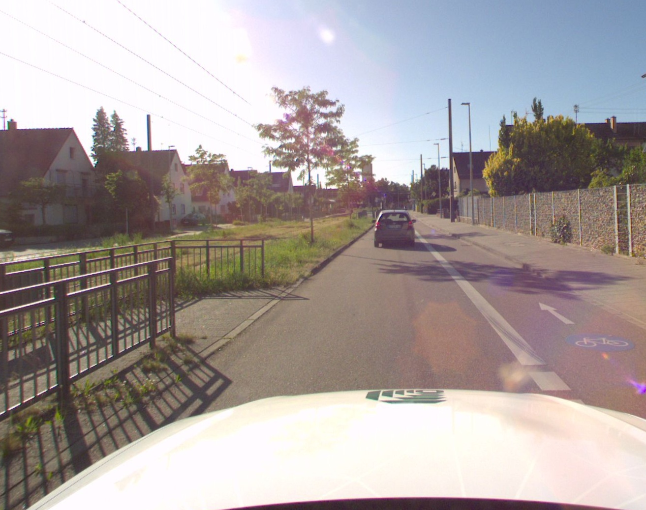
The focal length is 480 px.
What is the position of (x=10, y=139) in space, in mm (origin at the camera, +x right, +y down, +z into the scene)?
(-26103, -9969, 44833)

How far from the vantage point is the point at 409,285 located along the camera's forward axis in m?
9.88

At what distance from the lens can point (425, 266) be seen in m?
12.8

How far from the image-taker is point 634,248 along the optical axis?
10805 mm

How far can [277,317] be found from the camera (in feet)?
24.4

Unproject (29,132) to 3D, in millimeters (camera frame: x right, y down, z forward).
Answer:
(-24956, -10693, 45389)

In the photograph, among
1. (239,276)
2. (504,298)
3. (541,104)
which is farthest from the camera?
(541,104)

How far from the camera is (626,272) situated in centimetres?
929

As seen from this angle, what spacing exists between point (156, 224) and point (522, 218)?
40.6 metres

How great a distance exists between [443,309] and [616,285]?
3.75 meters

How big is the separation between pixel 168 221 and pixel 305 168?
36.7 metres

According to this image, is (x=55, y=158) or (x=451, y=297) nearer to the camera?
(x=451, y=297)

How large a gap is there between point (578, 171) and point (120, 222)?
3815 cm

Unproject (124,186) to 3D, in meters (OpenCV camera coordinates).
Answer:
(-13.84, -4.98, 36.75)

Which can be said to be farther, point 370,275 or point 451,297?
point 370,275

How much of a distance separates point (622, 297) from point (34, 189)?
39.5 m

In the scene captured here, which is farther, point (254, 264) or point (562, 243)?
point (562, 243)

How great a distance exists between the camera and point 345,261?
48.2ft

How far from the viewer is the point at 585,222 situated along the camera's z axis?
541 inches

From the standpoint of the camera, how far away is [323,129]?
1702 cm

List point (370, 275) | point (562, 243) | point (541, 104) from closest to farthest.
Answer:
point (370, 275)
point (562, 243)
point (541, 104)

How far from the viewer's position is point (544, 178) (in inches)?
1114

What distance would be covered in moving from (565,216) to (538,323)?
427 inches
